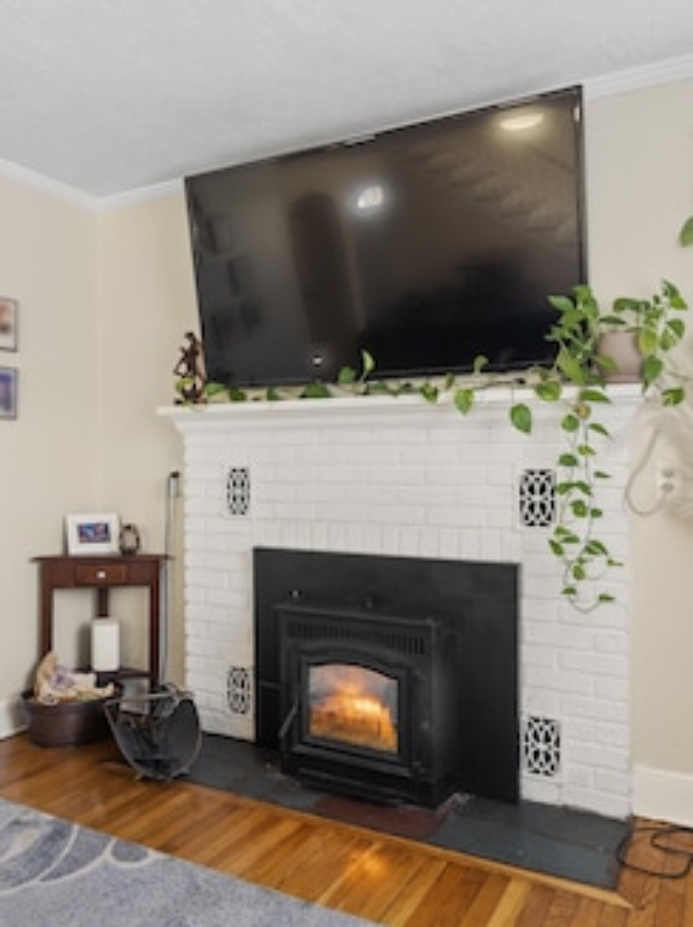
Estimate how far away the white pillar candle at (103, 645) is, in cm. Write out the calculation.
Opposite edges: (105, 617), (105, 673)
Actual size ≈ 24.1 cm
Size in the image = 673 - 617 = 56 px
Focal length ≈ 800 px
Depth = focal length * actual size / size in the image = 800 * 24.1 / 56 = 344.3 cm
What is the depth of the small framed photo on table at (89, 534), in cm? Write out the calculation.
Opposite edges: (64, 533), (120, 533)
Actual size ≈ 24.5 cm
Size in the image = 120 - 64 = 56 px
Depth = focal length * actual size / size in the image = 800 * 24.5 / 56 = 350.0 cm
